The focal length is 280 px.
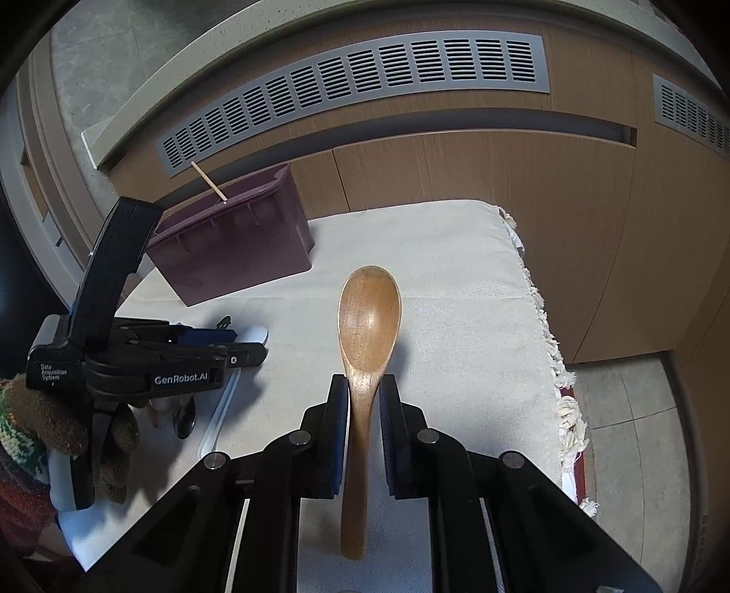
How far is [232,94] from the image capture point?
0.881 ft

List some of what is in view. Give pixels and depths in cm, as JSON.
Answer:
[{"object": "brown wooden spoon", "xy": [369, 314], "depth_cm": 13.7}]

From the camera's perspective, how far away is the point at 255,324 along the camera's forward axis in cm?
25.2

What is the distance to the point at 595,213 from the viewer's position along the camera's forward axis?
28.8 centimetres

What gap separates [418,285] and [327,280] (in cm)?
9.0

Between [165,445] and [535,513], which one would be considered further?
[165,445]

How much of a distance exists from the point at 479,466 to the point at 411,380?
0.349 feet

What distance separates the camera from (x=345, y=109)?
0.918 feet

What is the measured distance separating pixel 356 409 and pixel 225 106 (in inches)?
16.36

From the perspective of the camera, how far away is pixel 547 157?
261 millimetres

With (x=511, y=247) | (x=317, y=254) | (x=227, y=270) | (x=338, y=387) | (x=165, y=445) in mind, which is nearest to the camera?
(x=338, y=387)

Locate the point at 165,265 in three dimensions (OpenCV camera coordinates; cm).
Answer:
(-22.8, -5.1, 26.3)

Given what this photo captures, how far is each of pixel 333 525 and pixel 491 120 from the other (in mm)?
410

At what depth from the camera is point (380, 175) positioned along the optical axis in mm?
340

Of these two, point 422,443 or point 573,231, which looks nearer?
point 422,443

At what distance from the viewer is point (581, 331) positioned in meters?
0.443

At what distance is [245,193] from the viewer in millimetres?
221

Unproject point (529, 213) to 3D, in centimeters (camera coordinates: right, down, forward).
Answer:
(23.2, -13.4, 32.5)
